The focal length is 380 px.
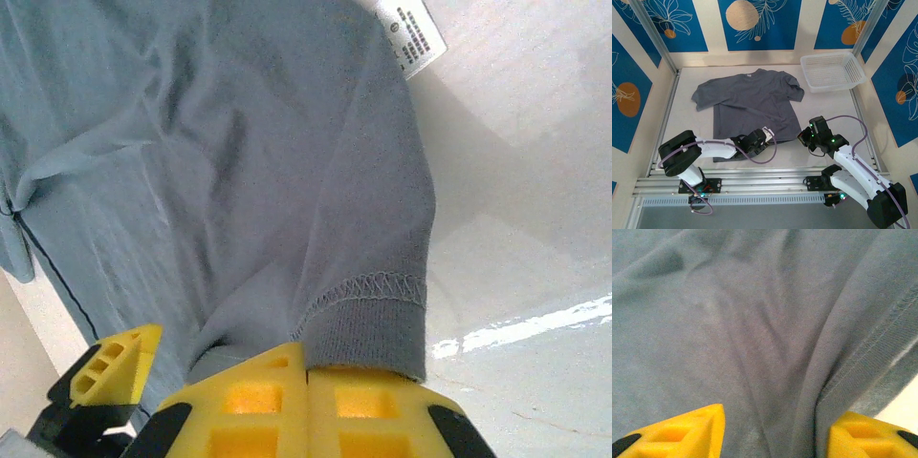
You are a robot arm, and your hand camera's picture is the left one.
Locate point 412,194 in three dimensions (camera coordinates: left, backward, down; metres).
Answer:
(-0.031, -0.107, -0.010)

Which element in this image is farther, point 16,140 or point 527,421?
point 16,140

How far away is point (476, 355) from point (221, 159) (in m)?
0.156

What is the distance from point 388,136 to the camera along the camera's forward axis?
121 mm

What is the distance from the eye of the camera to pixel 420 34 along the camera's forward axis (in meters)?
0.130

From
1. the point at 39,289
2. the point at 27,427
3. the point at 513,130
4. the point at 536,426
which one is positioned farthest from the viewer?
the point at 27,427

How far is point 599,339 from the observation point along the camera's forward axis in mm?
126

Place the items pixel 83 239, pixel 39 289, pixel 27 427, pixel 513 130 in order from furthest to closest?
pixel 27 427
pixel 39 289
pixel 83 239
pixel 513 130

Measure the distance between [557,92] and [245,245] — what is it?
0.534ft

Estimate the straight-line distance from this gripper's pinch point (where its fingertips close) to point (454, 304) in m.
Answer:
0.086

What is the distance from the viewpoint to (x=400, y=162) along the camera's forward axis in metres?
0.114

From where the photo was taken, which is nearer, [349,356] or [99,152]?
[349,356]

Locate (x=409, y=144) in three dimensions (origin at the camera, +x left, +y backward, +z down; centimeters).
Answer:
(-3.3, -11.8, -2.7)

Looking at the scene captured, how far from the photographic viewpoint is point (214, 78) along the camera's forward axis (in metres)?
0.190

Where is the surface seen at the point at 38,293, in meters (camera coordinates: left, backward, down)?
(0.409, -0.572, 0.099)

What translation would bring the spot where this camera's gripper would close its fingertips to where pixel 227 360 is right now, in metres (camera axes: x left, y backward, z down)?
(0.048, -0.135, 0.047)

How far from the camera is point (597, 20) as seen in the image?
102mm

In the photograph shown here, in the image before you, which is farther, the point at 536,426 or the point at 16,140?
the point at 16,140

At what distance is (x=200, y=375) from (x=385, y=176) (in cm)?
18.3

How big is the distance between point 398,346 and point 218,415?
1.41 inches

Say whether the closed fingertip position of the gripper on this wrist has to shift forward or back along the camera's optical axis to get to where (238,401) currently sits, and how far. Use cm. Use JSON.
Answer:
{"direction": "back", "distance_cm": 2.2}

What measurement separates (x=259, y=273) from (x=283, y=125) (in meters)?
0.085

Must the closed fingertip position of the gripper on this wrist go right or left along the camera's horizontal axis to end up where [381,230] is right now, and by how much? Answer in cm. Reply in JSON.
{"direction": "right", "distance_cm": 1.9}

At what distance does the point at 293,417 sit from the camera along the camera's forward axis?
0.060 meters

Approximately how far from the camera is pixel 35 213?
1.481 ft

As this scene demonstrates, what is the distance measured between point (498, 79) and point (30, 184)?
17.47 inches

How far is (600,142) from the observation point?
0.110 meters
